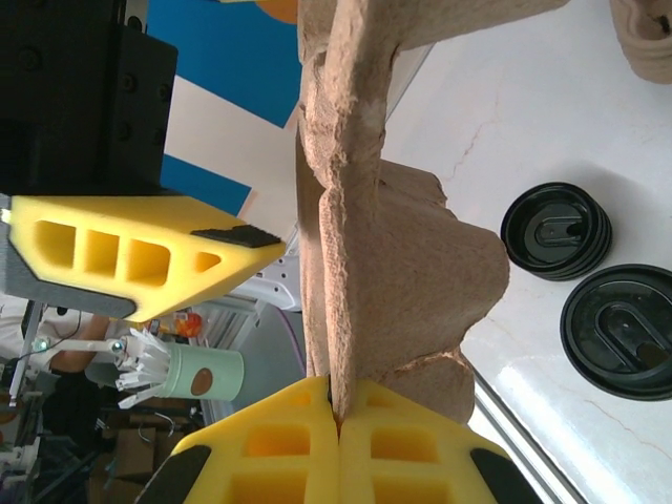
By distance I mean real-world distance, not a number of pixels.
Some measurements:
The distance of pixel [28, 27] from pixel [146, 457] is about 288.8 centimetres.
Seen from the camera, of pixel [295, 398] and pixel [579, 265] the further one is pixel [579, 265].
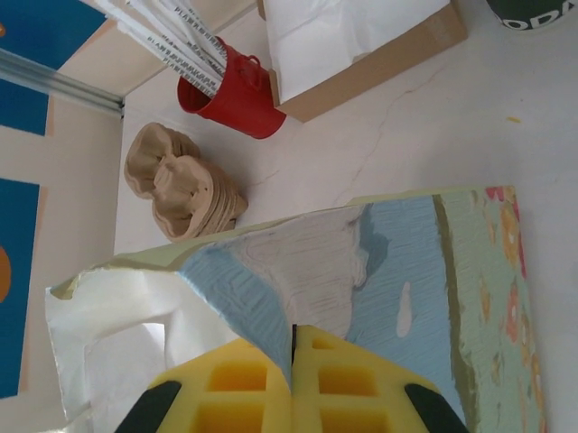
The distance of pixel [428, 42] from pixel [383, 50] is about 4.3 centimetres.
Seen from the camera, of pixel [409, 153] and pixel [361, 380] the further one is pixel [409, 153].
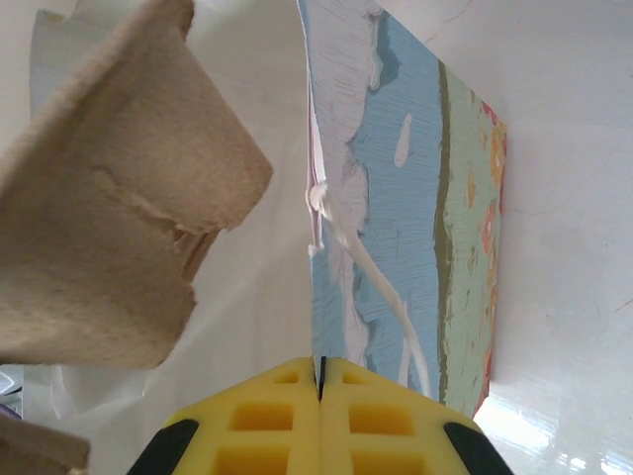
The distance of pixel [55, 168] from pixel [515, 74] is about 33.4 centimetres.
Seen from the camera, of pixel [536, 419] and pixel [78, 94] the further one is pixel [536, 419].
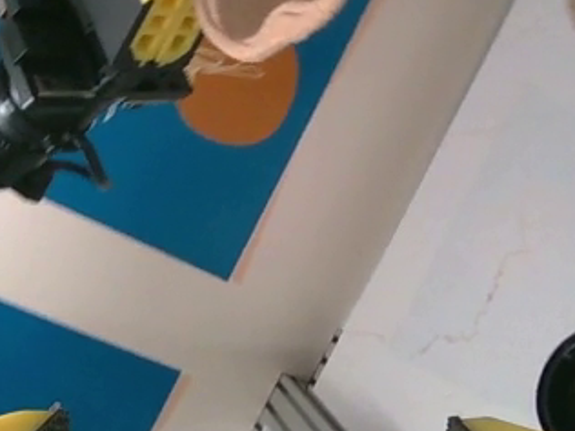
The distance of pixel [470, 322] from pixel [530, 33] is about 33.3 centimetres.
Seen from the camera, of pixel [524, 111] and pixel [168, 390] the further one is pixel [168, 390].
